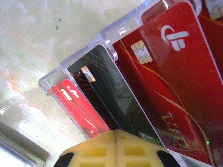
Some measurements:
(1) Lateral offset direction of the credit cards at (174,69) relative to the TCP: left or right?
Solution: I'm going with right.
